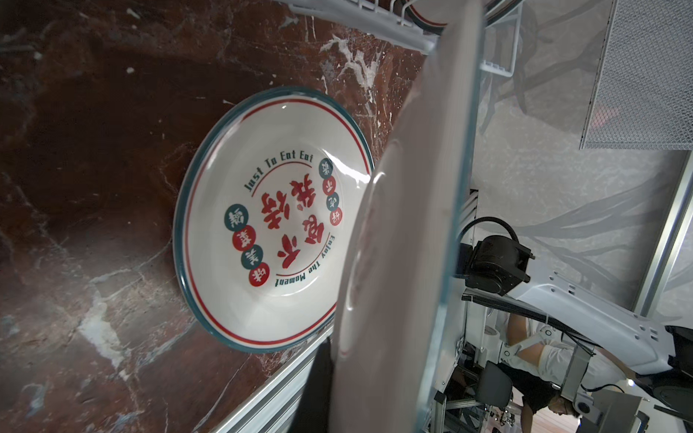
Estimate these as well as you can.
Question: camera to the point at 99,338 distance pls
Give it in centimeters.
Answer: Approx. 13.6 centimeters.

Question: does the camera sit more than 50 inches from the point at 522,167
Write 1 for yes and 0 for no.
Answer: 0

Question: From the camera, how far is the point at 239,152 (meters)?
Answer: Approx. 0.165 meters.

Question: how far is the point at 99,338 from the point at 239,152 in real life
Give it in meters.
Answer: Approx. 0.124 meters.

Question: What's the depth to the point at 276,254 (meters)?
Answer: Approx. 0.202 meters.

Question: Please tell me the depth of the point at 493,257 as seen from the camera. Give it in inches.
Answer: Approx. 16.3 inches.

